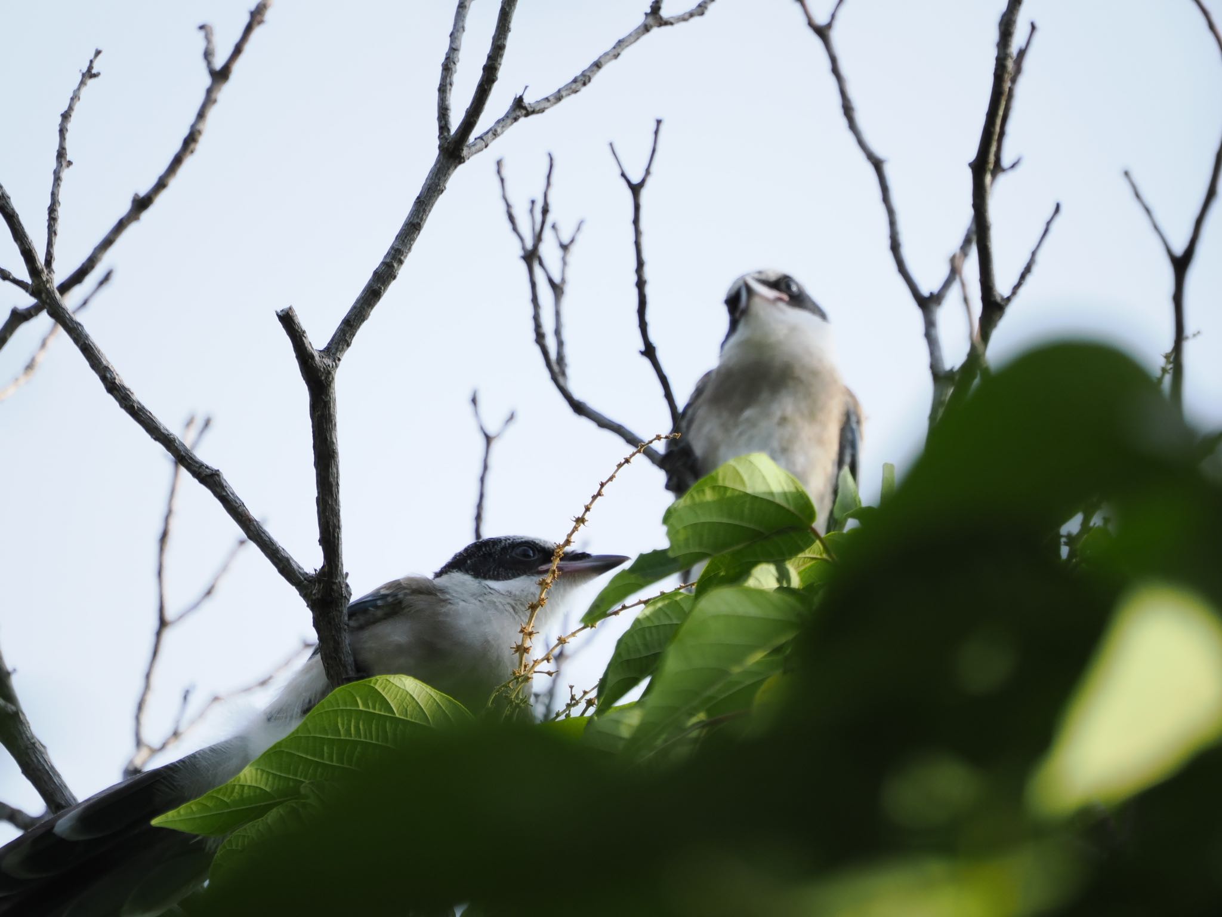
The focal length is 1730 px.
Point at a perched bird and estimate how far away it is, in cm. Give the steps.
Pixel: (772, 395)
Edge pixels: (775, 270), (817, 527)
Span in the image = √((817 - 775)² + (527 - 270)²) = 260 px
Real span ≈ 8.8 cm
Distance from the camera = focal length · real span / span in the image = 1730 · 8.8 / 260 = 58.6 cm
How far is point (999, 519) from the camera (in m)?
0.19
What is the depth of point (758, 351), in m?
0.59
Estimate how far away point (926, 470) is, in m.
0.19
